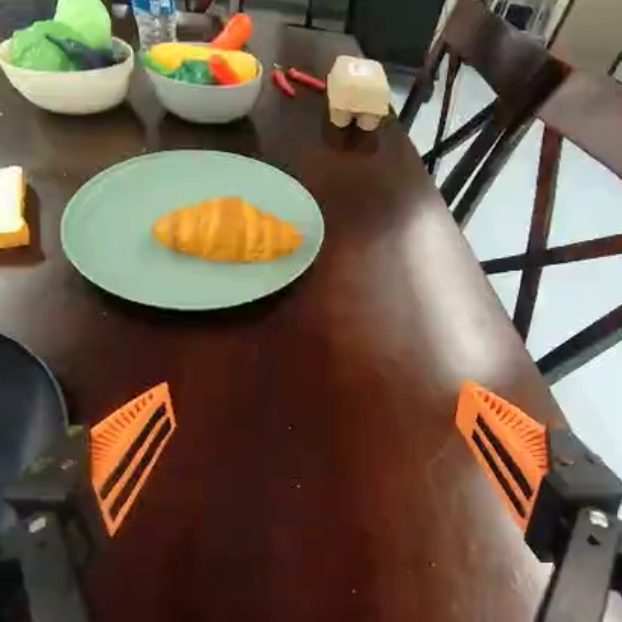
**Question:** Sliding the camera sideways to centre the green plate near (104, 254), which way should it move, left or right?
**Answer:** left

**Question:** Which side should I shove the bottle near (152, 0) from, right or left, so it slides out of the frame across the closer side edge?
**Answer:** right

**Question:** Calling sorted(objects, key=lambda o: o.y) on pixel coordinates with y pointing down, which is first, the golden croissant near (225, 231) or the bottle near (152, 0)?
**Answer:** the bottle

